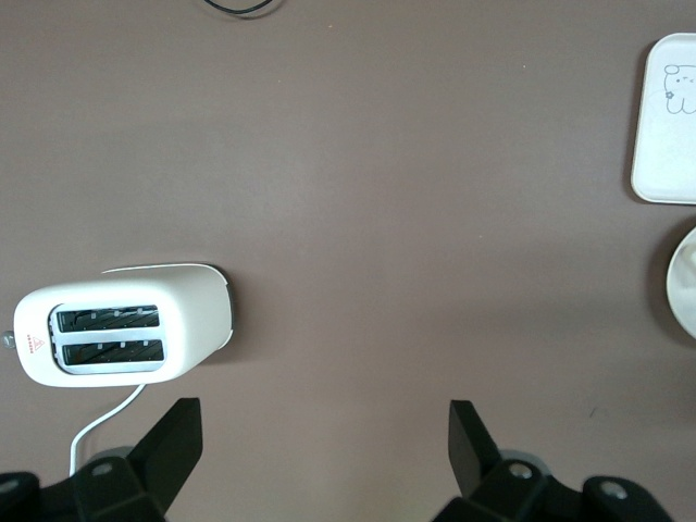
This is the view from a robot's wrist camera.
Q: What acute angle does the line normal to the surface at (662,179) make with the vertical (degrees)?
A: 1 degree
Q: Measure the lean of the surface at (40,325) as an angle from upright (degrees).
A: 82 degrees
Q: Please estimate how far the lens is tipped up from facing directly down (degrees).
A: 7 degrees
